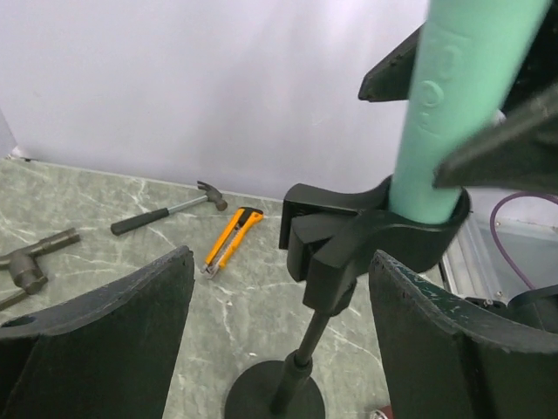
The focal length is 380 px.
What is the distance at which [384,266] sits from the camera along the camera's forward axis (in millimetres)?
122

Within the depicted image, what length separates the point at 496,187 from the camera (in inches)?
5.54

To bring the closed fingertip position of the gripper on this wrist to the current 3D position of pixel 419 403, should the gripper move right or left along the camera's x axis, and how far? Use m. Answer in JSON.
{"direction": "right", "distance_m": 0.032}

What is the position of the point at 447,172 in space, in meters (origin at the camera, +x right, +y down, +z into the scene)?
(0.060, -0.013, 0.130)

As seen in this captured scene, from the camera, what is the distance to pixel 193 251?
0.537 metres

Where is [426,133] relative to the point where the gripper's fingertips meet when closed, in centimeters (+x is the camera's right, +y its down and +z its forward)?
(5.5, -4.7, -1.0)

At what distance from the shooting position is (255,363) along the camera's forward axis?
0.444 metres

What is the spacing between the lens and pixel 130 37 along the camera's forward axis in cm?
48.6

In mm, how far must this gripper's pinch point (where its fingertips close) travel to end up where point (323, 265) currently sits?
22

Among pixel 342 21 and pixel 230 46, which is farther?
pixel 230 46

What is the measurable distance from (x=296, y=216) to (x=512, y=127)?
101 mm

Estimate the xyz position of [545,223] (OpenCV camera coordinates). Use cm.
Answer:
(51.0, 2.6, 69.1)

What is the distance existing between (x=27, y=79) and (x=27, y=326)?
59.6cm

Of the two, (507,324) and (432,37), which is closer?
(507,324)

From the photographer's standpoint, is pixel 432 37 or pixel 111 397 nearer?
pixel 111 397

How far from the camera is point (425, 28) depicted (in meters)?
0.124

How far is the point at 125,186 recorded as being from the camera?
599mm

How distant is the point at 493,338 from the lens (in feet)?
0.206

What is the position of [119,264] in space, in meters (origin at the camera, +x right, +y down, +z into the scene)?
(-0.209, 0.073, 0.505)

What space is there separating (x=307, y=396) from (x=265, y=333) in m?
0.090

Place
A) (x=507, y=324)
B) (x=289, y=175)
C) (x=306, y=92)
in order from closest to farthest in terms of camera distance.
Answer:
1. (x=507, y=324)
2. (x=306, y=92)
3. (x=289, y=175)

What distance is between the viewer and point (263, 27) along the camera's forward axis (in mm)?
464

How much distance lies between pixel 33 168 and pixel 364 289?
1.755ft

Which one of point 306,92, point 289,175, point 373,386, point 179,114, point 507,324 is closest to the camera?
point 507,324

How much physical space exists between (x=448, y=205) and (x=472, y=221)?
22.68 inches

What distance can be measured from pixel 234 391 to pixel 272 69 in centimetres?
39.8

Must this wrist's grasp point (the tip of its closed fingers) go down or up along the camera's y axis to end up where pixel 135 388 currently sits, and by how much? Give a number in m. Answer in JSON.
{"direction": "down", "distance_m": 0.028}
